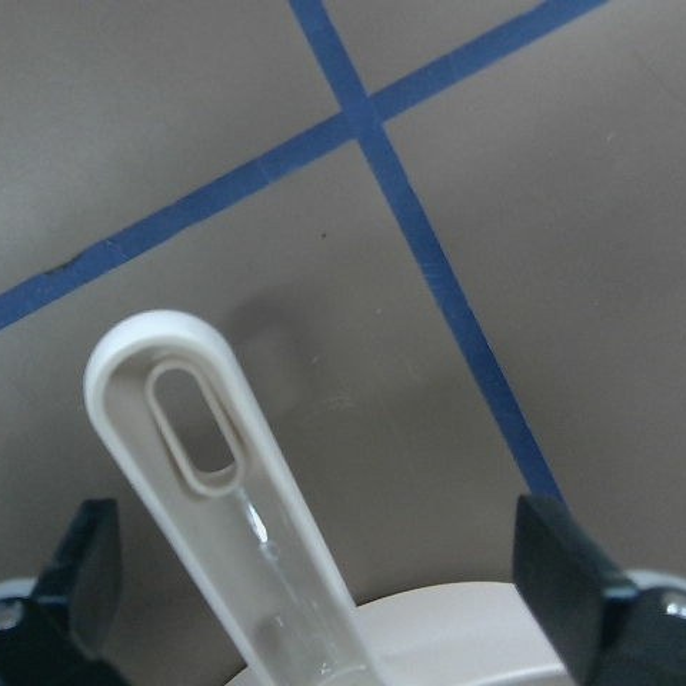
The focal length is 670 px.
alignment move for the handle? left by 0.6 cm, down by 8.7 cm
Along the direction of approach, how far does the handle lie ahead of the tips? 7.0 cm
